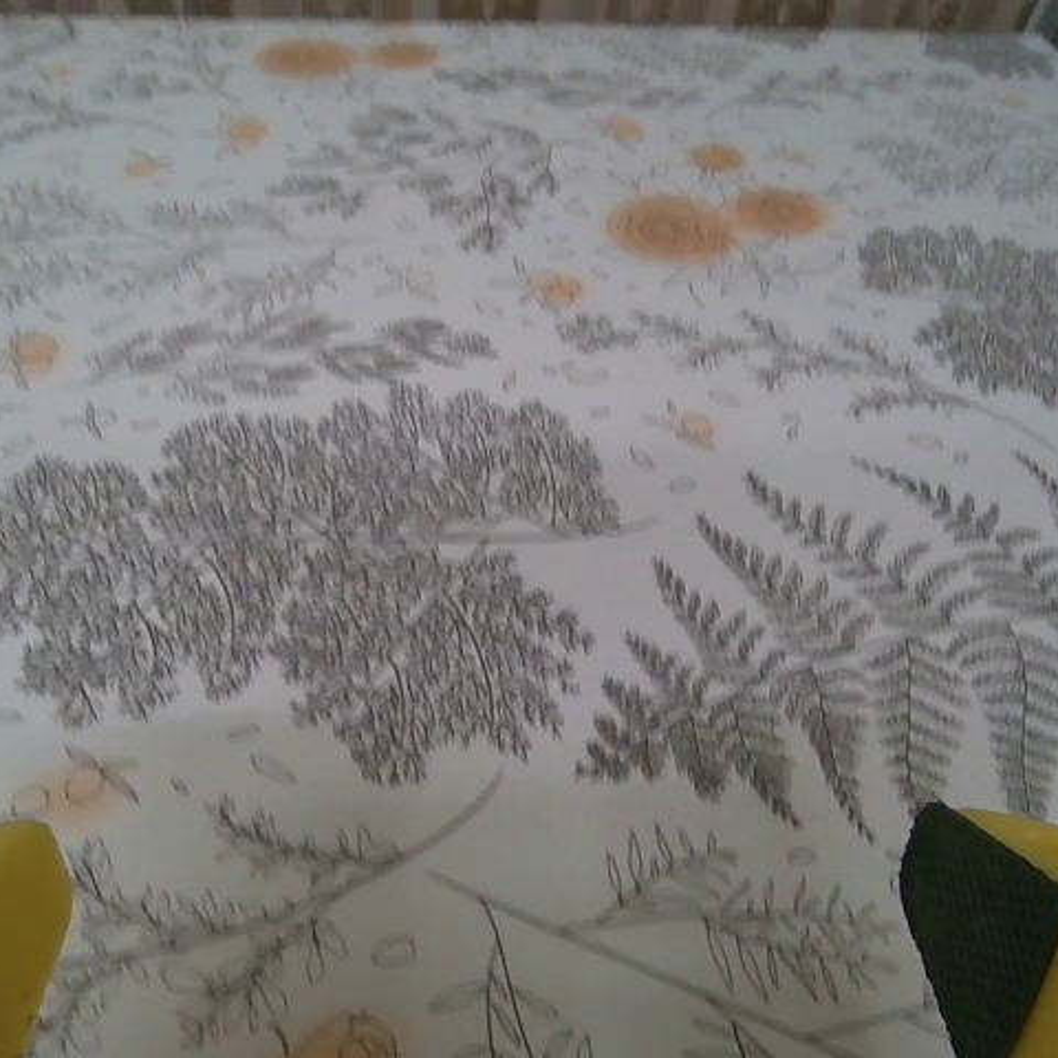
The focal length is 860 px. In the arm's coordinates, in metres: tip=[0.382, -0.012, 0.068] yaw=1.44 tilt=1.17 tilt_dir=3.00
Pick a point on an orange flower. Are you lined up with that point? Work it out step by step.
Orange flower: pixel (668, 230)
Where the gripper would land if it went straight down: (481, 989)
Gap right in the image ~ 0.064 m
Gap up in the image ~ 0.222 m
Image right, in the arm's axes = (cos(yaw), sin(yaw)) = (cos(1.44), sin(1.44)) = (0.130, 0.991)
Image up, in the arm's axes = (-sin(yaw), cos(yaw)) = (-0.991, 0.130)
Move = gap right * image right + gap up * image up = 0.064 * (0.130, 0.991) + 0.222 * (-0.991, 0.130) = (-0.212, 0.092) m
Target = tip + move = (0.382, -0.012) + (-0.212, 0.092) = (0.170, 0.080) m
Distance to move = sqrt((-0.212)**2 + 0.092**2) = 0.231 m
Lined up (within 0.02 m)? 0.231 >= 0.02, so no
